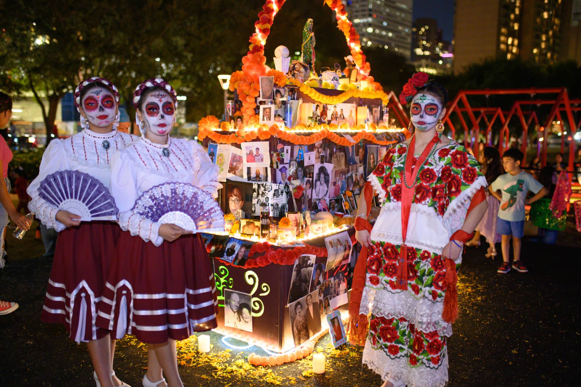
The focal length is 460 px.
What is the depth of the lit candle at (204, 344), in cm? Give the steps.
Edges: (203, 334), (204, 353)
Physical size ≈ 16.4 cm
Size in pixels = √((204 − 203)² + (353 − 334)²) = 19 px
Distance from the camera = focal length × physical size / size in pixels = 460 × 16.4 / 19 = 397.1 cm
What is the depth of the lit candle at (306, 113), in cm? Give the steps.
Edges: (307, 102), (305, 125)
Physical size ≈ 22.6 cm
Size in pixels = √((307 − 305)² + (125 − 102)²) = 23 px
Distance from the camera = focal length × physical size / size in pixels = 460 × 22.6 / 23 = 452.0 cm
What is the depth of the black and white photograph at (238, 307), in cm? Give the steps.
Edges: (238, 291), (238, 328)
Physical size ≈ 33.3 cm
Size in pixels = 328 − 291 = 37 px
Distance from the camera = focal length × physical size / size in pixels = 460 × 33.3 / 37 = 414.0 cm
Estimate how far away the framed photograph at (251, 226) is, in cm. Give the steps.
Edges: (239, 227), (260, 227)
Physical size ≈ 18.6 cm
Size in pixels = 260 − 239 = 21 px
Distance from the camera = focal length × physical size / size in pixels = 460 × 18.6 / 21 = 407.4 cm
